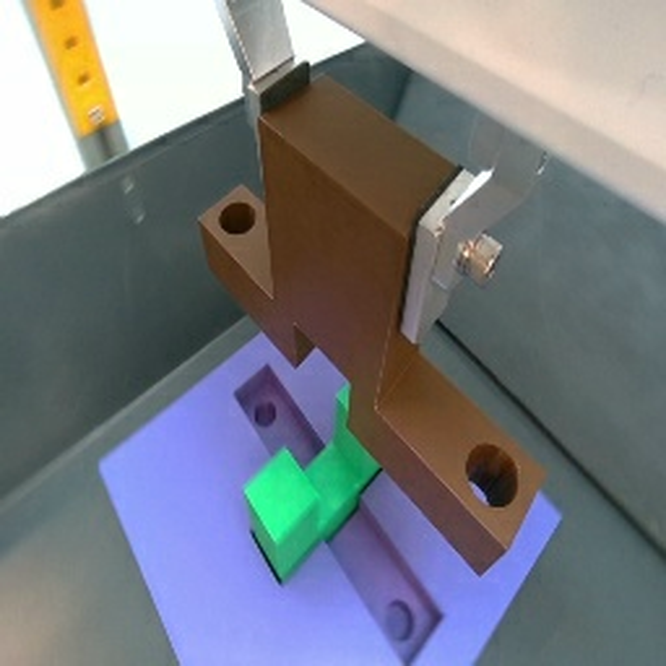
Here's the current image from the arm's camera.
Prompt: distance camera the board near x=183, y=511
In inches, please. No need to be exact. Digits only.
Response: 11

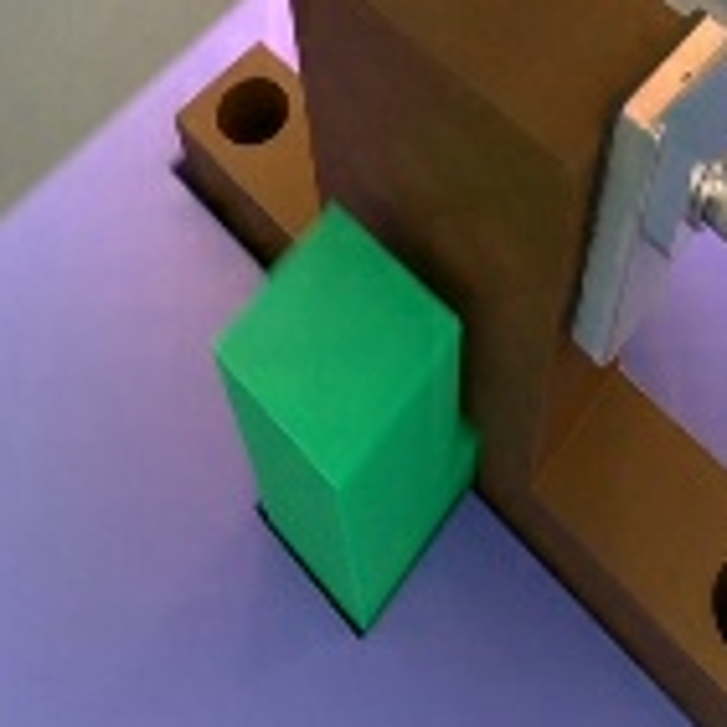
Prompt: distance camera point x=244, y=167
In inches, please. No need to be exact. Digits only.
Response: 8

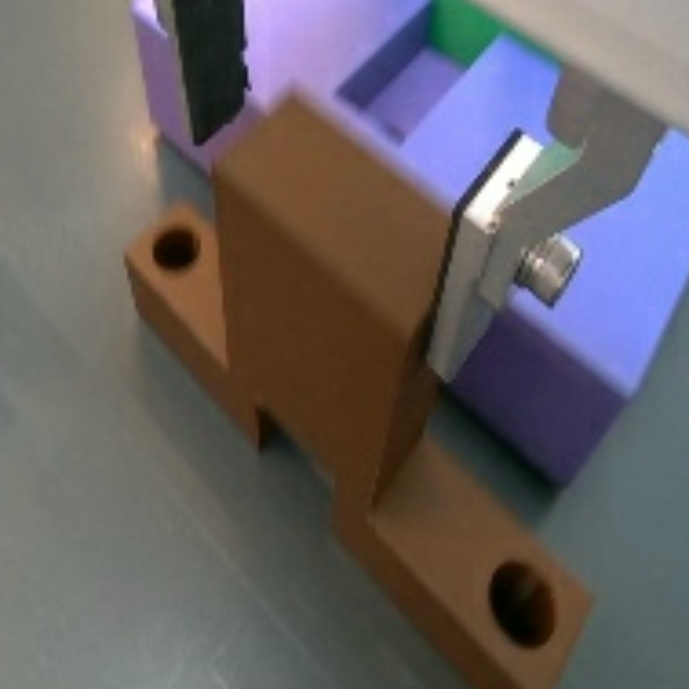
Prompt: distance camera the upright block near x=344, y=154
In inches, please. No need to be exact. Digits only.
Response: 5

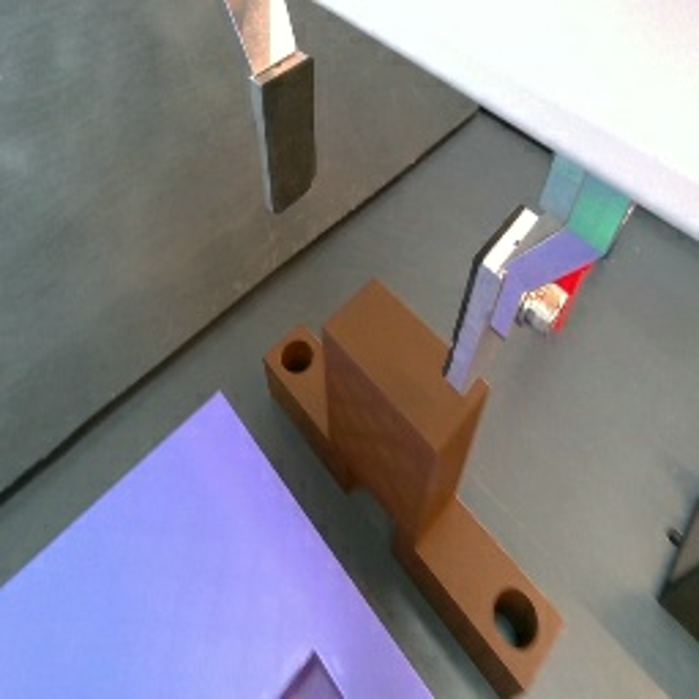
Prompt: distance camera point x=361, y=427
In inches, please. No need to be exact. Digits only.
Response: 7

